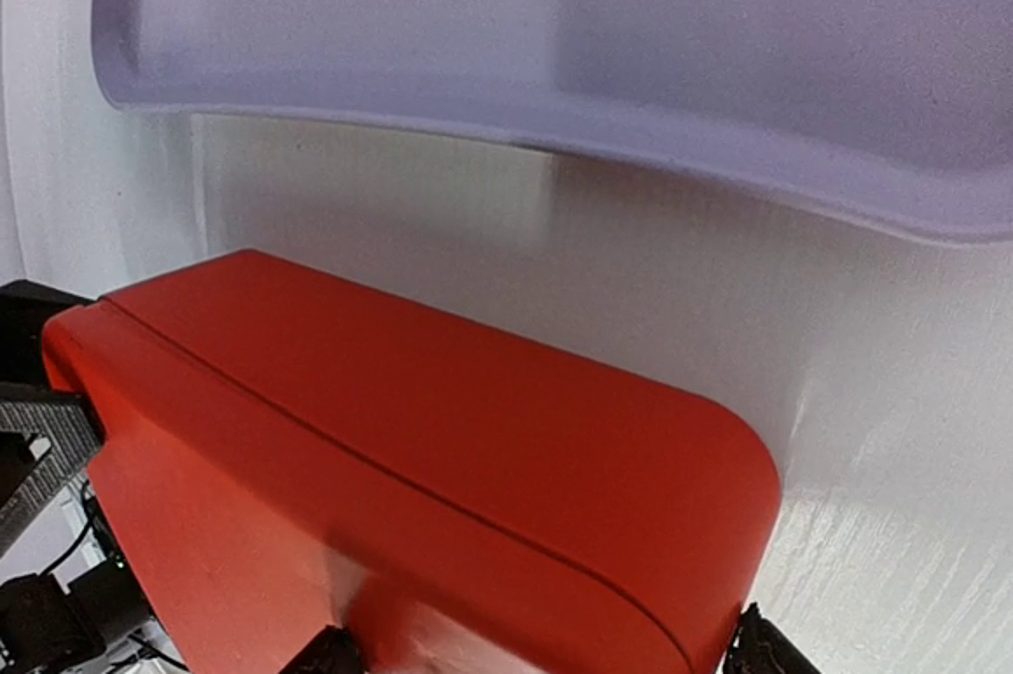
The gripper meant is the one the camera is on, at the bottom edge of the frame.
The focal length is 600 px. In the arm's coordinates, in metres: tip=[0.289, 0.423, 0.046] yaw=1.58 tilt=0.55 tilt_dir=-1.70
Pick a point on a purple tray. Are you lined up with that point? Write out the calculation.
Purple tray: pixel (910, 84)
Where the gripper would land: (542, 661)
Offset right in the image ≈ 0.040 m
Offset up in the image ≈ 0.094 m
Image right, in the arm's axes = (cos(yaw), sin(yaw)) = (cos(1.58), sin(1.58)) = (-0.009, 1.000)
Image up, in the arm's axes = (-sin(yaw), cos(yaw)) = (-1.000, -0.009)
Move = offset right × image right + offset up × image up = 0.040 × (-0.009, 1.000) + 0.094 × (-1.000, -0.009) = (-0.094, 0.039) m
Target = tip + move = (0.289, 0.423) + (-0.094, 0.039) = (0.195, 0.462) m
Distance to move = √((-0.094)² + 0.039²) = 0.102 m
Lined up (within 0.02 m)? 0.102 ≥ 0.02, so no
